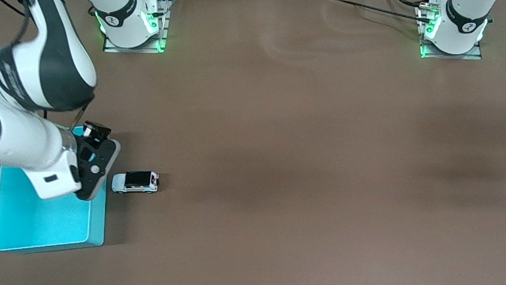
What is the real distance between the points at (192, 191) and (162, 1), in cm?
68.3
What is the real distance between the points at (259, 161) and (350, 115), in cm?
30.8
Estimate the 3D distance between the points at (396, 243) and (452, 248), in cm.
15.1
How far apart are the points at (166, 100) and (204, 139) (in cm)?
17.7
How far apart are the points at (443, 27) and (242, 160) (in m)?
0.732
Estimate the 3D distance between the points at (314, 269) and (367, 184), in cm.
28.3
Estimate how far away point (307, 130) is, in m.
1.160
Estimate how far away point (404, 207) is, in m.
1.085
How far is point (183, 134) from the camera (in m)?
1.161
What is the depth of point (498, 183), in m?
1.107
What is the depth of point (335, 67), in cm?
122.6
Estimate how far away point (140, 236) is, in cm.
106.0
